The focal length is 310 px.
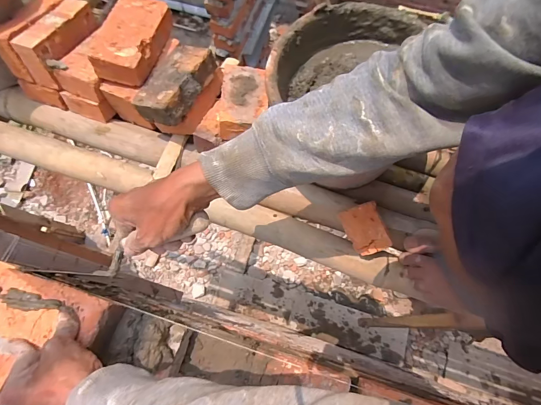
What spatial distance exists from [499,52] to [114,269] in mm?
443

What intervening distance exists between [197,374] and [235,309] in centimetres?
246.8

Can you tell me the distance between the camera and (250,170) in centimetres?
30.9

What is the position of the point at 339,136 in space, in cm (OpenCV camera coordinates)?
(6.1, -5.7, 27.4)

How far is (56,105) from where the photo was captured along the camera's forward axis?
626 mm

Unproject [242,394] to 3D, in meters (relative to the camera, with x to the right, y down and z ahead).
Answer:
(-0.024, 0.165, 0.258)

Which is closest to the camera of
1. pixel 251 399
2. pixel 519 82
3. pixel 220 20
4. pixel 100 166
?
pixel 519 82

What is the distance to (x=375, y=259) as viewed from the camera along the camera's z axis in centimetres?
53.3

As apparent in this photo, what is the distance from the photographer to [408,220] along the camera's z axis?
1.821ft

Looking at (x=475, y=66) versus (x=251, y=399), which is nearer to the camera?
(x=475, y=66)

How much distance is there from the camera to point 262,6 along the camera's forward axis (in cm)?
138.4

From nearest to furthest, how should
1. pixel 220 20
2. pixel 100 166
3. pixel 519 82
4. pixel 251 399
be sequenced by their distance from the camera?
pixel 519 82, pixel 251 399, pixel 100 166, pixel 220 20

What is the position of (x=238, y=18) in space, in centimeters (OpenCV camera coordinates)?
(-11.5, -68.2, 121.1)

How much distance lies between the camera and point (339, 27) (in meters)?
0.506

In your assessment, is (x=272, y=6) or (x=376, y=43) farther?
(x=272, y=6)

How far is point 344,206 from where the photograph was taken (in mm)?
553

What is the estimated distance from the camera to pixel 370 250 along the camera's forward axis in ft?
1.633

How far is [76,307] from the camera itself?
0.400 metres

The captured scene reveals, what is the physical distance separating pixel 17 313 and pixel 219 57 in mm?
1200

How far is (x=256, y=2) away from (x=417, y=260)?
1.257 m

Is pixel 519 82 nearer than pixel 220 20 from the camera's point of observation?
Yes

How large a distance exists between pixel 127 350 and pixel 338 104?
395mm

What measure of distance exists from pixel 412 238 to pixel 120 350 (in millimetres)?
471
